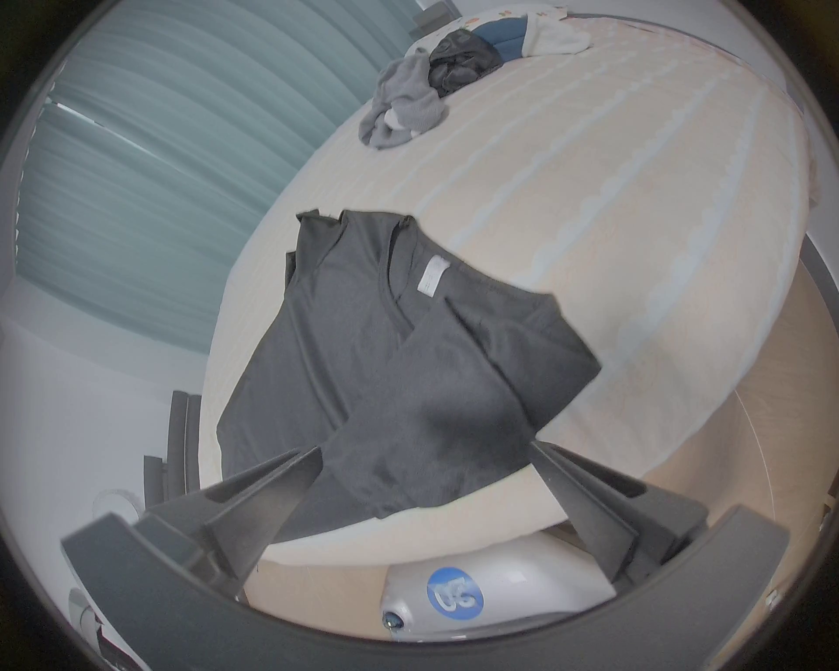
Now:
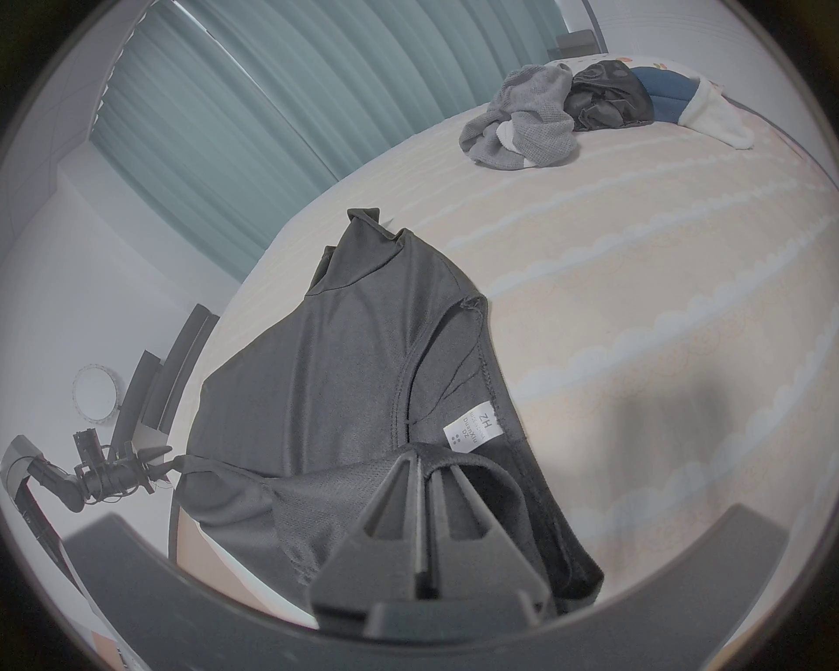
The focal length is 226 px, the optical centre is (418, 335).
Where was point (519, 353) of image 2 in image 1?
[444, 230]
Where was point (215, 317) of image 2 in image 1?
[195, 396]
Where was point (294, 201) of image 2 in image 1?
[227, 253]
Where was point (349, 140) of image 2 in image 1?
[258, 177]
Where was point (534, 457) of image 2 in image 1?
[475, 267]
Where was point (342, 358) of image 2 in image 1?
[335, 305]
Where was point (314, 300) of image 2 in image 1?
[294, 291]
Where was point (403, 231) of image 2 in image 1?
[343, 212]
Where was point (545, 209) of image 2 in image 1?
[433, 156]
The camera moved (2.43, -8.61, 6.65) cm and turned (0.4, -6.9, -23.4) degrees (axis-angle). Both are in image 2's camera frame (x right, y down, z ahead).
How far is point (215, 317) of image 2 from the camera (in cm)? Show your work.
In image 1: (195, 396)
Lens distortion: too large to triangulate
Depth ~ 178.0 cm
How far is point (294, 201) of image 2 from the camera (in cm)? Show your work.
In image 1: (227, 253)
Lens distortion: too large to triangulate
Depth ~ 138.8 cm
